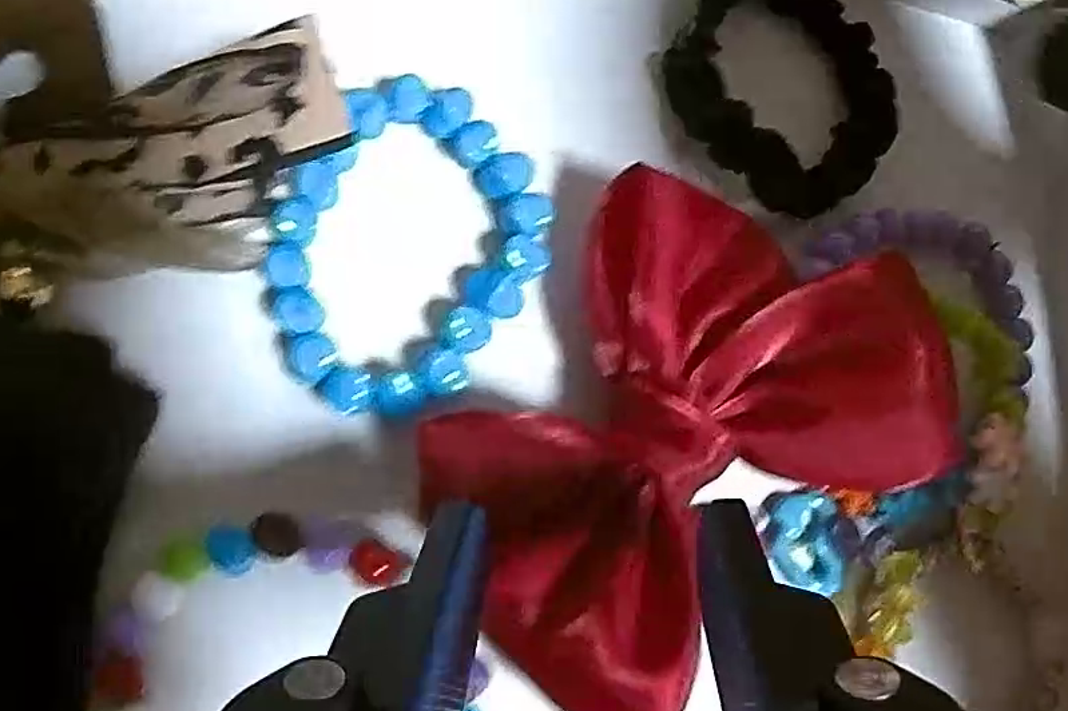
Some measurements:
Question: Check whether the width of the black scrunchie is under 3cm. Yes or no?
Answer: no

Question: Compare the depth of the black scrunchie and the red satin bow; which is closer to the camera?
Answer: The red satin bow is nearer the lens.

